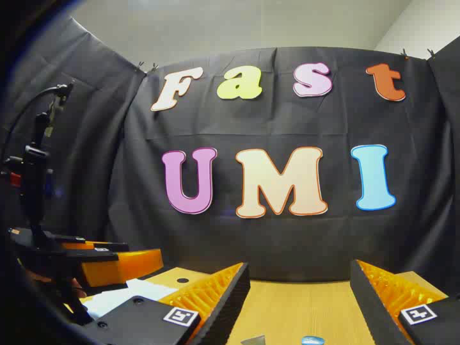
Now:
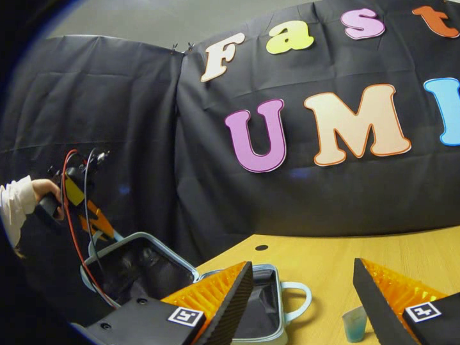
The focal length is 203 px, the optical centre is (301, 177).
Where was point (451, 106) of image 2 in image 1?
[373, 173]
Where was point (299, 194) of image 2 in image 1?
[218, 239]
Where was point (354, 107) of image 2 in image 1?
[280, 167]
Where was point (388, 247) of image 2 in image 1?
[299, 292]
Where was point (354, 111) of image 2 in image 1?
[280, 171]
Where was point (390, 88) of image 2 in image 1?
[318, 152]
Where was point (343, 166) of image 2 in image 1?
[261, 220]
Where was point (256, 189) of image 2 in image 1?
[181, 227]
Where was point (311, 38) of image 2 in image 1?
[259, 89]
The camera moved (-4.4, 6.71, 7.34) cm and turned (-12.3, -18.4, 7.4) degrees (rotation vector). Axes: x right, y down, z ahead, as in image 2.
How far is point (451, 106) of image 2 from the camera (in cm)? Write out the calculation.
Same point in image 1: (373, 173)
Lens distortion: too large to triangulate
Depth by eye ≈ 58.4 cm
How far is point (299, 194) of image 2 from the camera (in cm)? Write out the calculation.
Same point in image 1: (218, 239)
Lens distortion: too large to triangulate
Depth by eye ≈ 82.1 cm
